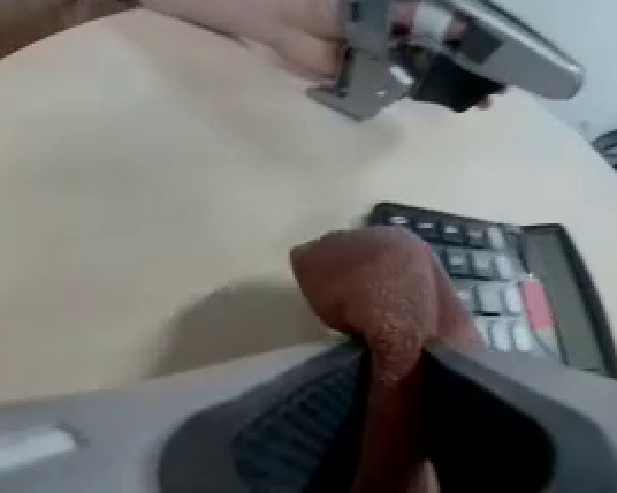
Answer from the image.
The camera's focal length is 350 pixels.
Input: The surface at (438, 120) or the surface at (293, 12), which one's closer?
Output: It's the surface at (293, 12).
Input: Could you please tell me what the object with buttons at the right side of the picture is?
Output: A black calculator
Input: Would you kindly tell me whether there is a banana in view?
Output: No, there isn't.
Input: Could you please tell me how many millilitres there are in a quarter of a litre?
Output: There are 250 millilitres in a quarter of a litre.
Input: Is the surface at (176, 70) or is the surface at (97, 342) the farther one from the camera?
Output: That would be the surface at (176, 70).
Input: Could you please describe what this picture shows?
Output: A gripper holds a soft reddish-brown piece of material over a pale table with a black calculator on it, and an arm with a grey device is at the top.
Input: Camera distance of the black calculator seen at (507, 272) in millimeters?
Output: I'd estimate 184 mm.
